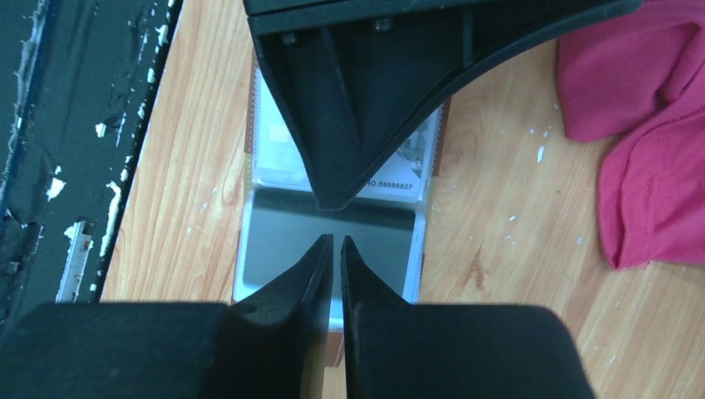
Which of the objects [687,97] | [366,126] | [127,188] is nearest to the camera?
[366,126]

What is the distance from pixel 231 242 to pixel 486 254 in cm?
14.6

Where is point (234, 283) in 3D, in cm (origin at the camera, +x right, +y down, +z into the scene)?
(-6.6, 4.9, 20.3)

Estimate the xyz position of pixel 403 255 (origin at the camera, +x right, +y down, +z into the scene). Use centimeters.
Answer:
(2.9, 3.1, 18.9)

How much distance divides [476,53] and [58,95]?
0.222 m

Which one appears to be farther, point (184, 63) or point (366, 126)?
point (184, 63)

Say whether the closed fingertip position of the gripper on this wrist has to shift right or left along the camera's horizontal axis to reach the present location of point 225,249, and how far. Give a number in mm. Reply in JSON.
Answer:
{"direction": "left", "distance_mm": 65}

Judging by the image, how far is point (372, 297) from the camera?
0.275 ft

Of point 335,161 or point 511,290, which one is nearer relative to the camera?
point 335,161

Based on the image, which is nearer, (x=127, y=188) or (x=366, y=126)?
(x=366, y=126)

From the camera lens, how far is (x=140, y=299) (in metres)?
0.211

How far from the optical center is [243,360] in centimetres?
4.7

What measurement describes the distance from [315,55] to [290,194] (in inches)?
3.50

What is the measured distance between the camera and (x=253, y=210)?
7.42 inches

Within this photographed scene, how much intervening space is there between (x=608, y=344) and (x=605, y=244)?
6.3 centimetres

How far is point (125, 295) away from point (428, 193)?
18.7 centimetres

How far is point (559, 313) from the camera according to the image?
205 mm

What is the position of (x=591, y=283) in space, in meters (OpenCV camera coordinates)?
(0.138, 0.049, 0.203)

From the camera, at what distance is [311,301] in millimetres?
92

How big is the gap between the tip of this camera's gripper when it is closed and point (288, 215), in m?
0.048

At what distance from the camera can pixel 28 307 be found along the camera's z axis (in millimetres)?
213

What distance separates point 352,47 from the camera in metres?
0.110

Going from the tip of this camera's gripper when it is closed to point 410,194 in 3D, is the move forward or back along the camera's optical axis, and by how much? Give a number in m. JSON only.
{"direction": "forward", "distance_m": 0.041}

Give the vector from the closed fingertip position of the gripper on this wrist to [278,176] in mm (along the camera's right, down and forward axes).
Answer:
(-31, -31, 40)

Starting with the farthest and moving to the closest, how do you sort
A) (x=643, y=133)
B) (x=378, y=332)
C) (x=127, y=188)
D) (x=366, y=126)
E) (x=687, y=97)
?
(x=127, y=188)
(x=643, y=133)
(x=687, y=97)
(x=366, y=126)
(x=378, y=332)

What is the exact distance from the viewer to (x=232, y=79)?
0.641ft

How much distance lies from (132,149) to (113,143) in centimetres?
1.1
